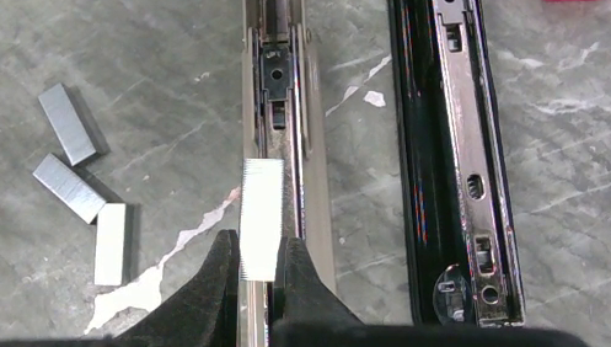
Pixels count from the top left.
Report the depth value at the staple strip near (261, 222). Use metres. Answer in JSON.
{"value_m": 0.148}
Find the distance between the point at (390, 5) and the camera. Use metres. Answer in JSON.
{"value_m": 0.225}
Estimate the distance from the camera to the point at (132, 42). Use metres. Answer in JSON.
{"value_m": 0.235}
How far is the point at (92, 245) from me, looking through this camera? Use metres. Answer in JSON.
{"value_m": 0.222}
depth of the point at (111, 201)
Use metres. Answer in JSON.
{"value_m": 0.219}
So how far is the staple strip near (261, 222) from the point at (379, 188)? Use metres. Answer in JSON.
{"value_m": 0.082}
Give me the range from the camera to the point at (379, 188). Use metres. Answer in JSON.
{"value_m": 0.218}
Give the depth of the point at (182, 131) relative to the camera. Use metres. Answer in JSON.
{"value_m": 0.227}
